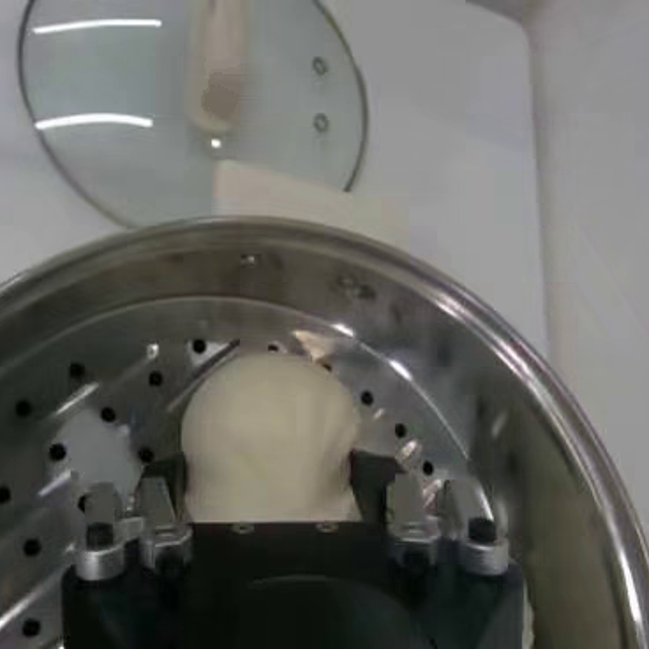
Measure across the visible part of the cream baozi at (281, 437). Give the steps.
True span ~ 7.0 cm
Endpoints: (182, 437), (357, 437)
Span in pixels = 357 - 182 = 175 px
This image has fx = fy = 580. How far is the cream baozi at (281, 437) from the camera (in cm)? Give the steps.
Distance = focal length * true span / span in pixels = 580 * 7.0 / 175 = 23.2 cm
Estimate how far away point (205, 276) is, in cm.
23.9
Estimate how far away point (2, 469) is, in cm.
22.3
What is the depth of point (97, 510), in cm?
16.6
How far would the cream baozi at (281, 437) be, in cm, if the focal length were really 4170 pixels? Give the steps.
Distance = focal length * true span / span in pixels = 4170 * 7.0 / 175 = 166.8 cm
